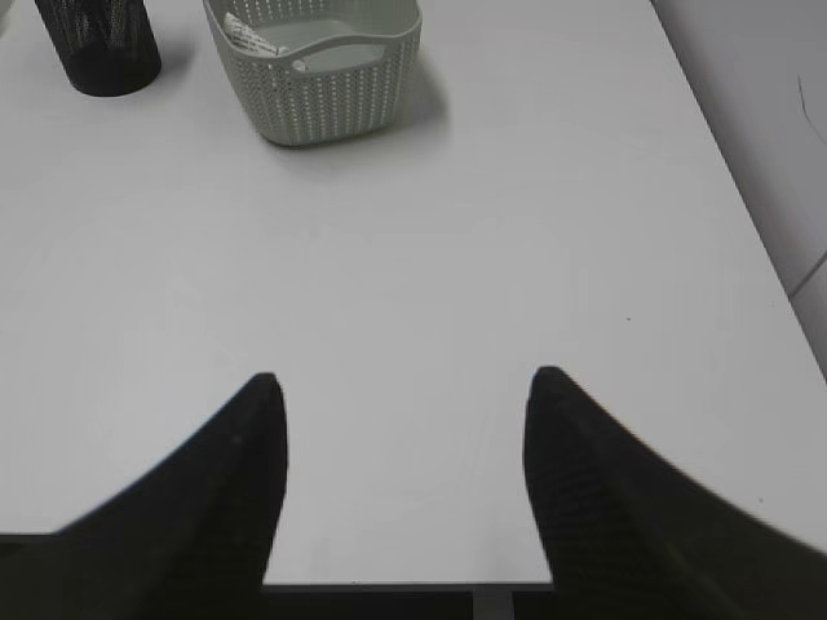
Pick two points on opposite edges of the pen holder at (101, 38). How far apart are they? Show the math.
Real span ≈ 7.4 cm
Edges: (58, 54), (149, 26)
Apparent span = √((149 − 58)² + (54 − 26)²) = 95 px
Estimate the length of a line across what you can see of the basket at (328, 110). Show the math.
Real span ≈ 13.3 cm
Edges: (226, 72), (410, 72)
Apparent span = 410 − 226 = 184 px
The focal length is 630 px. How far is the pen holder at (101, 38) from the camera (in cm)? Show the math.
Distance from the camera = focal length × real span ÷ apparent span = 630 × 7.4 ÷ 95 = 49.1 cm
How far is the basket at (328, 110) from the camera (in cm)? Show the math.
Distance from the camera = focal length × real span ÷ apparent span = 630 × 13.3 ÷ 184 = 45.5 cm
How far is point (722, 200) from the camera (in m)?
0.475
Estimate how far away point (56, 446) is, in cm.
34.7
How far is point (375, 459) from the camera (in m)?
0.346
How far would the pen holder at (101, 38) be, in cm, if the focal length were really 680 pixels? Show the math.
Distance from the camera = focal length × real span ÷ apparent span = 680 × 7.4 ÷ 95 = 53.0 cm
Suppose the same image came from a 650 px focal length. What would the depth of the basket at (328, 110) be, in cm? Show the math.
Distance from the camera = focal length × real span ÷ apparent span = 650 × 13.3 ÷ 184 = 47.0 cm
